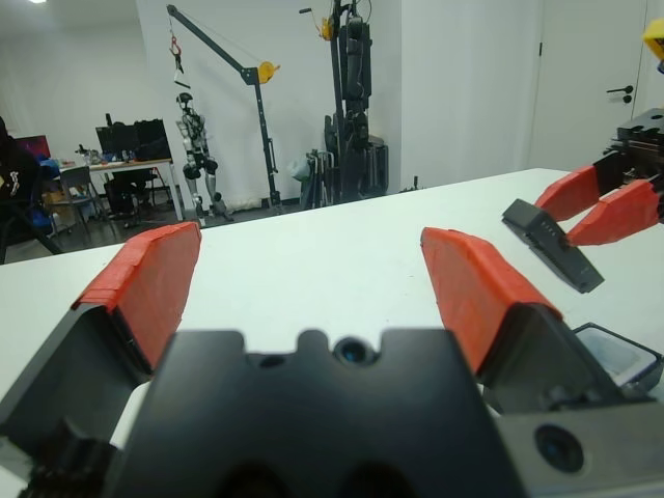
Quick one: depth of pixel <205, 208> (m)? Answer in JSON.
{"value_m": 2.91}
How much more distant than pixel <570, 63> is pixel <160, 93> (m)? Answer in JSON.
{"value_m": 0.42}
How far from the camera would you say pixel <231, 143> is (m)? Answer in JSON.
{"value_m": 2.88}
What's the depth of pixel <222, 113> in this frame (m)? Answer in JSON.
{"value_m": 2.77}
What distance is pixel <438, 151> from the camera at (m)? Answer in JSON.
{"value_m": 2.63}
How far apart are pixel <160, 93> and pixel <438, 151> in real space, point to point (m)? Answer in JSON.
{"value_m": 2.40}
